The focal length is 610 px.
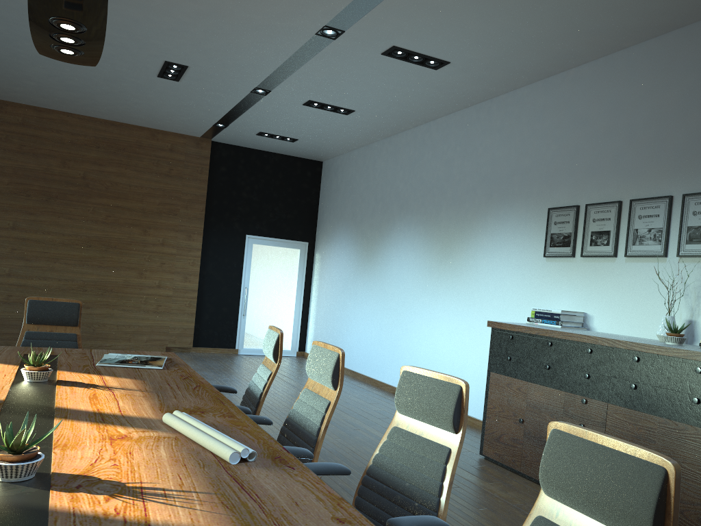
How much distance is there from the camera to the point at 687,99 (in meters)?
4.71

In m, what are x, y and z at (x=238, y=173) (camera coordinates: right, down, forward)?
(-1.99, -2.09, 10.79)

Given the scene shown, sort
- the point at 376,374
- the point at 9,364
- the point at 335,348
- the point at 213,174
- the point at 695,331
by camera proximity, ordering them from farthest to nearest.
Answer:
the point at 213,174, the point at 376,374, the point at 695,331, the point at 9,364, the point at 335,348

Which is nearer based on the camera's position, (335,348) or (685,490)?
(335,348)

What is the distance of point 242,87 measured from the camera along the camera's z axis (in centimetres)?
740

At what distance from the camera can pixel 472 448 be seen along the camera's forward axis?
18.8ft

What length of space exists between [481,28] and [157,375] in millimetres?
3878

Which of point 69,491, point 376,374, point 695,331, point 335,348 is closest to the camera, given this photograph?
point 69,491

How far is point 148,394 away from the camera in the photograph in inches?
119

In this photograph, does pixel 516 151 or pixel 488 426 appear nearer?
pixel 488 426

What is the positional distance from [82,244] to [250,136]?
3194 mm

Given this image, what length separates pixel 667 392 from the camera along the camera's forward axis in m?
3.85

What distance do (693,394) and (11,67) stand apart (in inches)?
317

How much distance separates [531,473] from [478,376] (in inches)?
76.5

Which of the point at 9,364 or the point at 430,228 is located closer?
the point at 9,364

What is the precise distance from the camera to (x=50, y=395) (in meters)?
2.81

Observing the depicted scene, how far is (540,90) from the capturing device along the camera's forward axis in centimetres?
622

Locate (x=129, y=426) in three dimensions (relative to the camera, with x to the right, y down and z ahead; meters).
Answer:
(-0.87, 0.53, 2.39)

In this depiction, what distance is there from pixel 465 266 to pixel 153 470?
565 centimetres

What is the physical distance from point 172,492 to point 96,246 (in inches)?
350

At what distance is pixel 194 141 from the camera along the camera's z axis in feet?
33.9

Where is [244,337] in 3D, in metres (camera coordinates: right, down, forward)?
(-1.92, 0.85, 11.01)

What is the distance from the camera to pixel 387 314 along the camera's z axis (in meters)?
8.73
